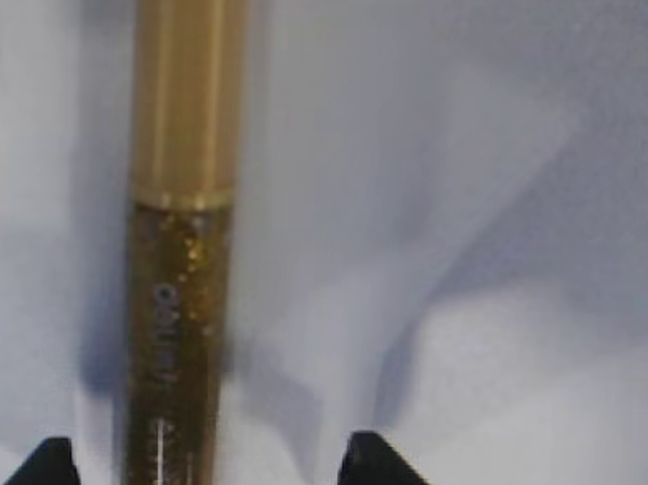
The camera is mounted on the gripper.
The straight-line distance between the gripper tips and the gold glue is 2.2 cm.
